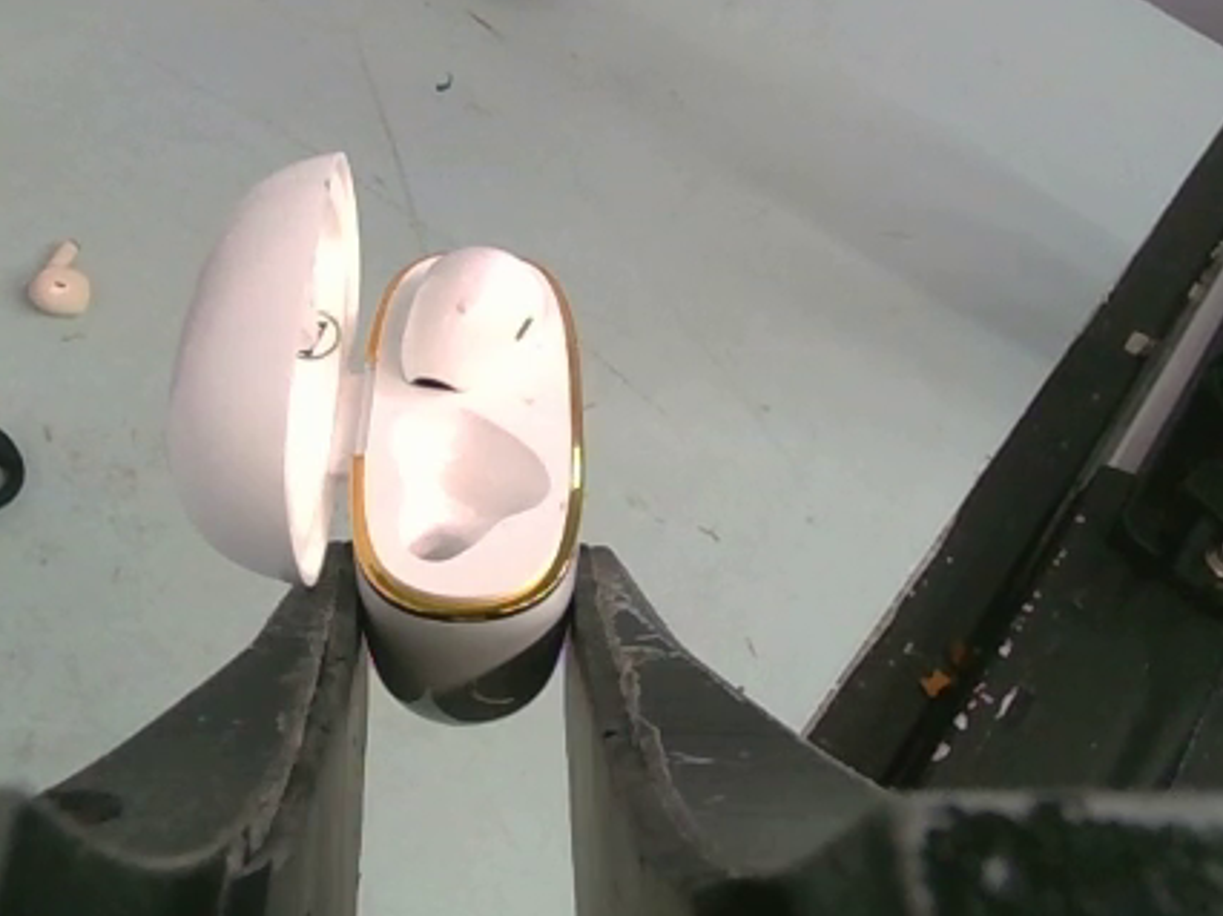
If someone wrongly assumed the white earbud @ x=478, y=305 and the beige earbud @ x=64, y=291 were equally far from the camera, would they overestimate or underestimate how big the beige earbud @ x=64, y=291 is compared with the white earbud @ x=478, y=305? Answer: underestimate
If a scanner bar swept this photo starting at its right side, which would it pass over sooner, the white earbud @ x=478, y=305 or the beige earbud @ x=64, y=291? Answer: the white earbud
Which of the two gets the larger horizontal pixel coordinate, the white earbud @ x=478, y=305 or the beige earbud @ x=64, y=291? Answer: the white earbud
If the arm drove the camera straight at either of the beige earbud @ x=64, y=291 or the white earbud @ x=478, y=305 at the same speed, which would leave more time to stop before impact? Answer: the beige earbud
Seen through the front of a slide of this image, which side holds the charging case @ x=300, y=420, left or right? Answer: left
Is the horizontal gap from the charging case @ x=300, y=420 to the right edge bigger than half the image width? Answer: yes
